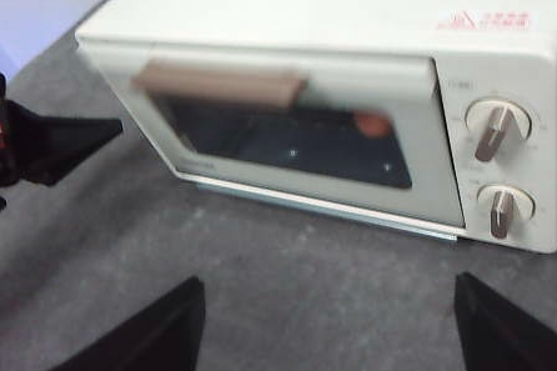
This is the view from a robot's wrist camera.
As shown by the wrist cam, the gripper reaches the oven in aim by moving up.
